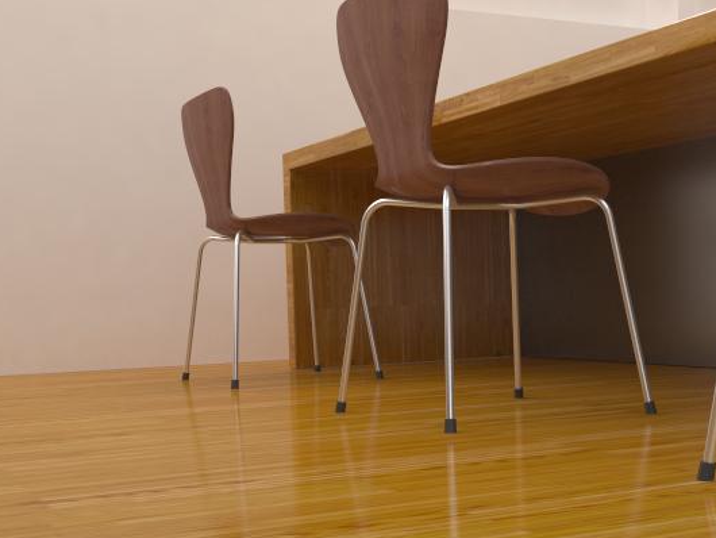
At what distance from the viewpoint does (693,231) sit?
2.89m

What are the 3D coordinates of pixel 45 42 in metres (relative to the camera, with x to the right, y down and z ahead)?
(-0.92, -0.67, 3.73)

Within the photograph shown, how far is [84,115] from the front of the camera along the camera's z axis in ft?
12.3

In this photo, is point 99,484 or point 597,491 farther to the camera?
point 99,484

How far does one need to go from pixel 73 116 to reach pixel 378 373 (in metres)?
1.43

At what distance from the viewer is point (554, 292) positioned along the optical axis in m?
3.47

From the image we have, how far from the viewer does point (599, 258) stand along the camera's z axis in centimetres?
326

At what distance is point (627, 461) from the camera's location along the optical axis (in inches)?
52.9

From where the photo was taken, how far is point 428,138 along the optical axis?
1.83 metres

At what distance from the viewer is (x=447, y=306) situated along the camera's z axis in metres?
1.74

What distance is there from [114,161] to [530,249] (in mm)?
1303

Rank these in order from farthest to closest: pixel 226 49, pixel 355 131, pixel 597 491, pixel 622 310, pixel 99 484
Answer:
pixel 226 49 → pixel 622 310 → pixel 355 131 → pixel 99 484 → pixel 597 491

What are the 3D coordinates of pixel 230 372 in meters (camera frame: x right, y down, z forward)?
(-0.35, 0.29, 3.38)

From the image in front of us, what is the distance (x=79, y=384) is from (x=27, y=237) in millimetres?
753

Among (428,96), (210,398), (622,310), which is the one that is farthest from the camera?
(622,310)

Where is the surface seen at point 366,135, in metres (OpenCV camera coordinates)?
(0.02, -0.32, 2.90)

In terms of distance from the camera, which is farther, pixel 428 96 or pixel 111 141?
pixel 111 141

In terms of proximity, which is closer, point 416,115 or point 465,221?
point 416,115

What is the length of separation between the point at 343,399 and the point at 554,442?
0.60 meters

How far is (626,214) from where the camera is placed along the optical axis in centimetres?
314

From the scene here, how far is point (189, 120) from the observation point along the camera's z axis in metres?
3.01

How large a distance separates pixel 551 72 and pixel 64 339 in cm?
207

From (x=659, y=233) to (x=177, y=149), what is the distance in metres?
1.61
